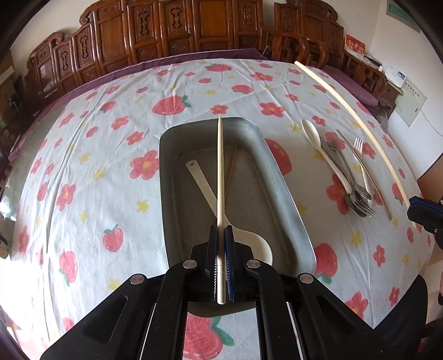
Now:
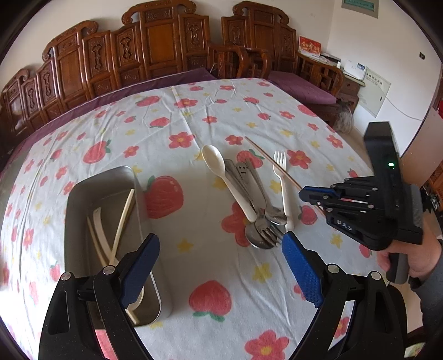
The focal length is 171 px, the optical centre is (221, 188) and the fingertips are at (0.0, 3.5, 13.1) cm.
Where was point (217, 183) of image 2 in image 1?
[316, 155]
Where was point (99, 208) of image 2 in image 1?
[194, 161]
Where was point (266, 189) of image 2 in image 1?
[351, 168]
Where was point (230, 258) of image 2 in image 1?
[335, 224]
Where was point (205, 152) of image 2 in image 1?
[304, 125]
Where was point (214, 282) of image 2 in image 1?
[326, 245]
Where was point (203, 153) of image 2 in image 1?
[302, 125]
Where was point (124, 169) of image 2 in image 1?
[239, 120]
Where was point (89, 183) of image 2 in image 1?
[186, 129]
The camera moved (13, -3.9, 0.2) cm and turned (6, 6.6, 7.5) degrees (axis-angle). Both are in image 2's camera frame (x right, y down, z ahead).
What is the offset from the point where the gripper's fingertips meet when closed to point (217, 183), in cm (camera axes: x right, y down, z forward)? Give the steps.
Match in image 1: (316, 155)
Lens distortion: too large to triangulate
Depth ≈ 27.2 cm
Right of the camera = (x - centre x) × depth / focal length = (217 - 221) × 27.2 / 171 = -0.6 cm
Down from the camera = (y - centre y) × depth / focal length = (183 - 188) × 27.2 / 171 = -0.8 cm
Offset = (right, down, depth) - fingertips = (-0.6, -0.8, 27.2) - (0.0, 3.5, 13.1) = (-0.6, -4.3, 14.1) cm
Between the fingers? no
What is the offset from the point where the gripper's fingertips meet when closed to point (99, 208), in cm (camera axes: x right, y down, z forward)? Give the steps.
Match in image 1: (194, 161)
Lens distortion: too large to triangulate
Depth ≈ 22.1 cm
Right of the camera ≈ -19.6 cm
Down from the camera ≈ 3.2 cm
Offset = (right, down, depth) - fingertips = (-19.6, 3.2, 22.1) - (0.0, 3.5, 13.1) = (-19.6, -0.3, 9.0) cm
Between the fingers? no
